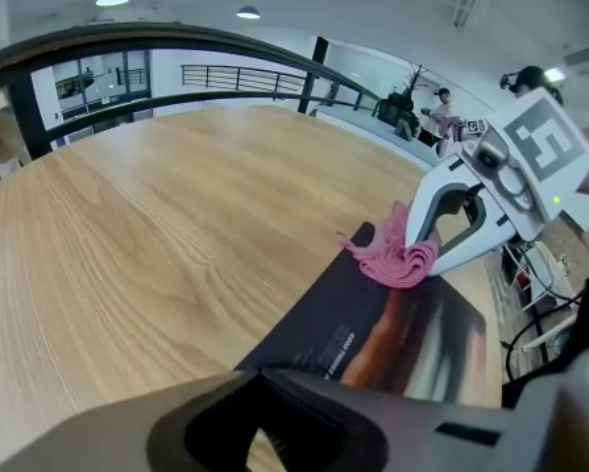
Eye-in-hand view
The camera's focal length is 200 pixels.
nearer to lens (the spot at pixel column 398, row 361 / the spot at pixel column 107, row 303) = spot at pixel column 107, row 303
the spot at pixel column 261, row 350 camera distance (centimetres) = 10.4
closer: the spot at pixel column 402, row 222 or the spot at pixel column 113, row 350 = spot at pixel column 113, row 350
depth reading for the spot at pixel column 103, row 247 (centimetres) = 11.8
